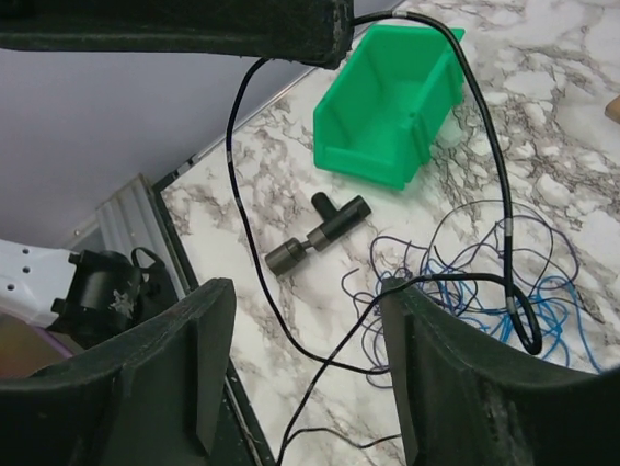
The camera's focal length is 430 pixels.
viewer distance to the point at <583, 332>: 341 millimeters
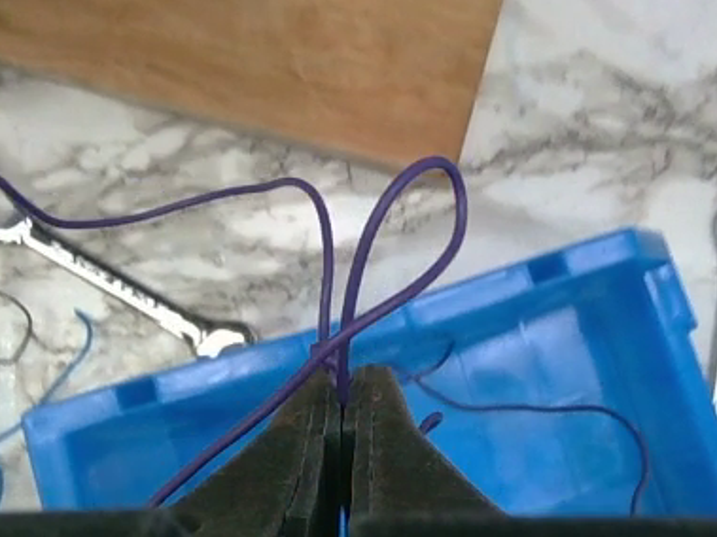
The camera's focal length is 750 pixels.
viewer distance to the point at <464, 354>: 342 millimeters
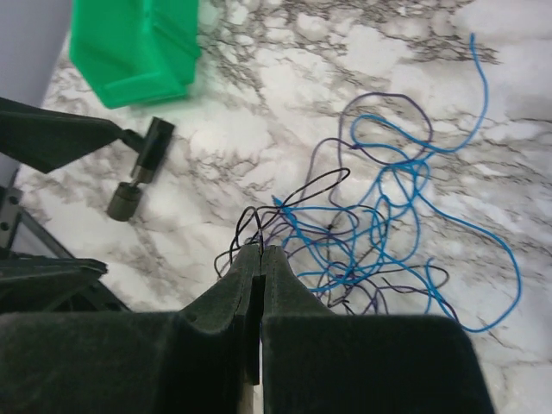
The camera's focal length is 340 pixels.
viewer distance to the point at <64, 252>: 465 millimeters
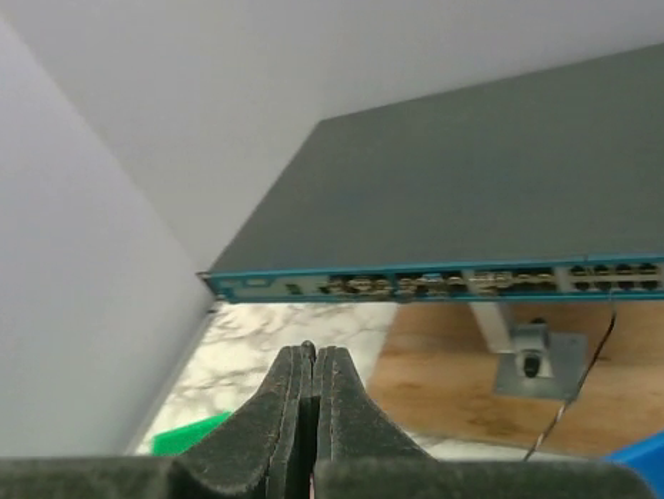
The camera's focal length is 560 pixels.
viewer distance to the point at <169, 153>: 893 millimeters
